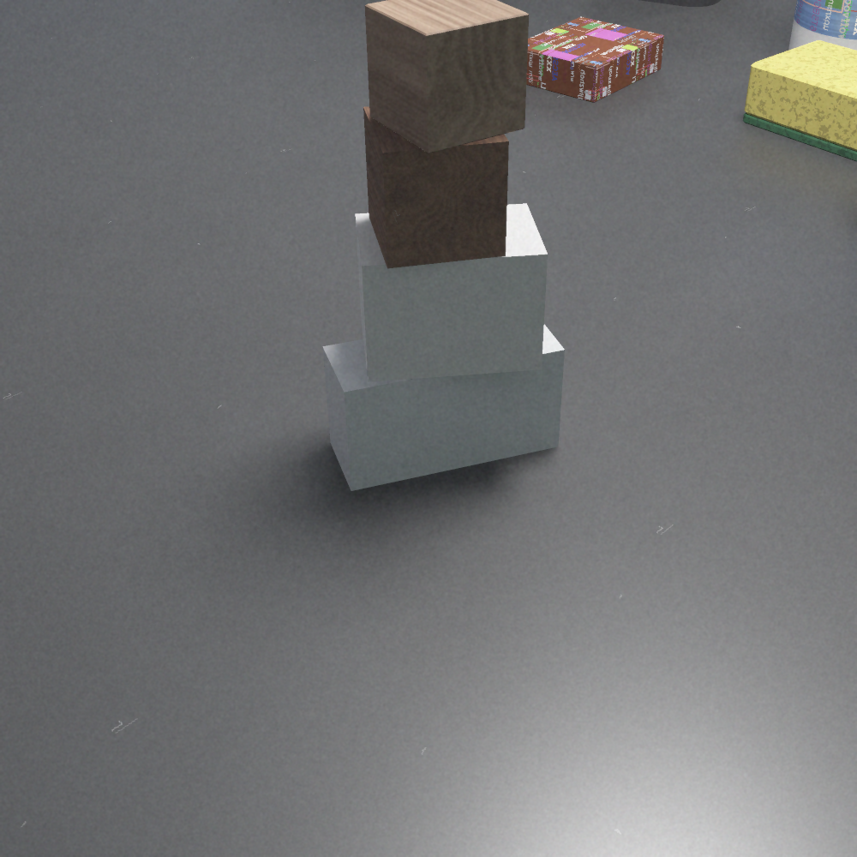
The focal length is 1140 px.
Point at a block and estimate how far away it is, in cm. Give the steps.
Position in the image: (454, 308)
Edges: (359, 298), (545, 286)
Span in the image = √((545 - 359)² + (298 - 286)²) = 186 px
Actual span ≈ 6.8 cm
Depth = focal length · actual span / span in the image = 1140 · 6.8 / 186 = 41.7 cm
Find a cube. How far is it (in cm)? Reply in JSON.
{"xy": [435, 198], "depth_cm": 39.0}
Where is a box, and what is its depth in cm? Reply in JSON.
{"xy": [591, 58], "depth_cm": 79.7}
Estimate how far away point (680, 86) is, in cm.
82.3
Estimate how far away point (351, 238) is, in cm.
63.6
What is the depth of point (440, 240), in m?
0.400
